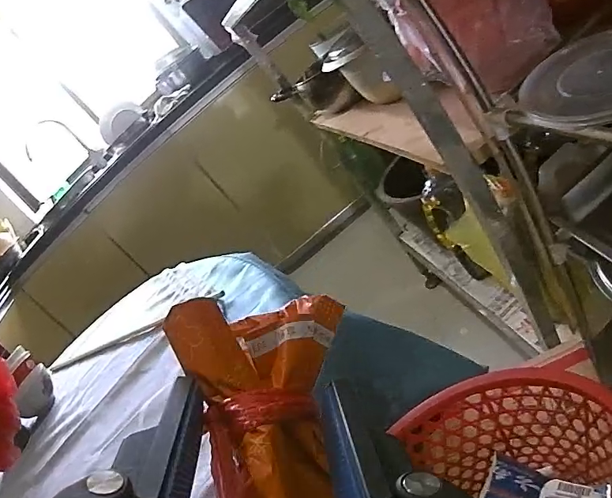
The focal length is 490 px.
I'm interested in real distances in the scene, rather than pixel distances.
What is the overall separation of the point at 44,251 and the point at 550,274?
1.704m

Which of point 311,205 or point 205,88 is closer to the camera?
point 205,88

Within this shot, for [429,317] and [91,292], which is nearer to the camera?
[429,317]

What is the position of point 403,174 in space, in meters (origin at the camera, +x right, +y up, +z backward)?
(0.238, 0.179, -1.149)

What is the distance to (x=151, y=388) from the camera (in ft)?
1.845

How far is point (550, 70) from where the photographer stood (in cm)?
42.1

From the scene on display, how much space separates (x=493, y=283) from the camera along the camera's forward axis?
0.902m

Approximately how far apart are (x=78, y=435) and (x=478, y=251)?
2.125ft

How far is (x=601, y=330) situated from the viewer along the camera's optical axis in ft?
2.222

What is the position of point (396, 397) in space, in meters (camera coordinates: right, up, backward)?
(0.097, -0.153, -0.485)

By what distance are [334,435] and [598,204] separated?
537 millimetres

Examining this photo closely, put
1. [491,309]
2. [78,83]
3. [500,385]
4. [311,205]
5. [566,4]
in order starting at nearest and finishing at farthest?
[500,385] < [566,4] < [491,309] < [311,205] < [78,83]

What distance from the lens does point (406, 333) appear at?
58.9cm

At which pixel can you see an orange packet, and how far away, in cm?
(265, 408), 11.9 cm

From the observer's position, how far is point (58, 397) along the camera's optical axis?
0.764 meters

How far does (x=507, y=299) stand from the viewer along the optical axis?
0.844 meters

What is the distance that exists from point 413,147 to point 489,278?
1.372ft

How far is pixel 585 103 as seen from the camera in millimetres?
347
